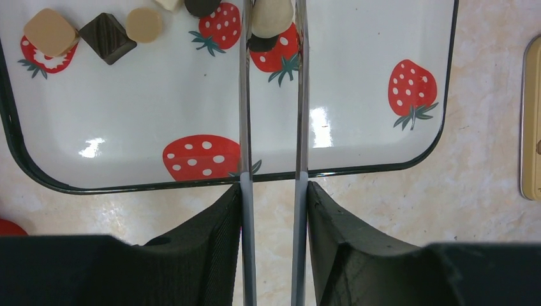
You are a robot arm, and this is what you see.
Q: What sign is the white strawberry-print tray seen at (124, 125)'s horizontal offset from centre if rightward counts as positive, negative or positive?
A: negative
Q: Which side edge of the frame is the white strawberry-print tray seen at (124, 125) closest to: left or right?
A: left
